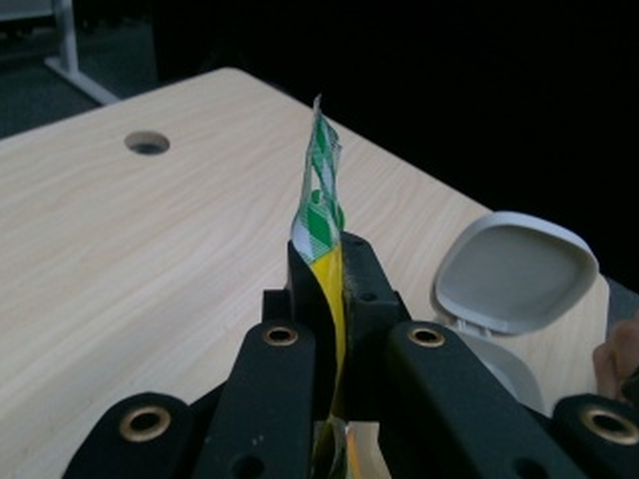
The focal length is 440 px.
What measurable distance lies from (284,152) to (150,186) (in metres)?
0.18

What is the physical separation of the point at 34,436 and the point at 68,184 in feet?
0.79

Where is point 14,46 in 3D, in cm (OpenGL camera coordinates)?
(-131.5, 83.4, -176.9)

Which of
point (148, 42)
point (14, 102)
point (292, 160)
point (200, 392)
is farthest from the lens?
point (148, 42)

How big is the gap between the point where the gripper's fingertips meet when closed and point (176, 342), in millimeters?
243

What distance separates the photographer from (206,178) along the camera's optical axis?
465 mm

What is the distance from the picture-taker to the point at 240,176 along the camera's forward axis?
1.583 feet

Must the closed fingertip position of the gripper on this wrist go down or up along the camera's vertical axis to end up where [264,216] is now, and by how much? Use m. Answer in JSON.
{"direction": "up", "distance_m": 0.031}

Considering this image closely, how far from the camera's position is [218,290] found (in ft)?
1.20

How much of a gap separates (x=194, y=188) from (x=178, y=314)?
0.521ft

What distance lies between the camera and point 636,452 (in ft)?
0.18

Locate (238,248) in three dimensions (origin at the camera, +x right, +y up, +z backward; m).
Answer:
(-0.077, -0.009, -0.406)

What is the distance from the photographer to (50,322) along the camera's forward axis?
0.30 meters

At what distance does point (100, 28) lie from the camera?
2101 mm

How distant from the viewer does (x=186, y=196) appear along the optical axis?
1.429ft

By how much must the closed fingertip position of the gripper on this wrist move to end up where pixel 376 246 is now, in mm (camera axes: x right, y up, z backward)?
(58, 0, -350)

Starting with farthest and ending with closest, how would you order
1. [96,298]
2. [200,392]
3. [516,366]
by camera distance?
1. [96,298]
2. [200,392]
3. [516,366]

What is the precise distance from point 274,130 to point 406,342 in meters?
0.53

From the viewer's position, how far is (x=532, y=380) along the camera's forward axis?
0.848 feet

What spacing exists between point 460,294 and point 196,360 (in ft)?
0.62

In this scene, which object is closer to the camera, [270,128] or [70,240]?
[70,240]

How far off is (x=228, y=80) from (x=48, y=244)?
38.4 centimetres

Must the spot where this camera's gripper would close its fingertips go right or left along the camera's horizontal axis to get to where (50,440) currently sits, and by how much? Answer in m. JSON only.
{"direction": "left", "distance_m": 0.164}

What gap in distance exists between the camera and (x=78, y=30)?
203.1cm

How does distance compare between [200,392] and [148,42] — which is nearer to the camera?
[200,392]

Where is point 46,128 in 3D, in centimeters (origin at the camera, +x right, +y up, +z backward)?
(-29.7, 12.1, -44.9)

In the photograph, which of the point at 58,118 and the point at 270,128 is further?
the point at 58,118
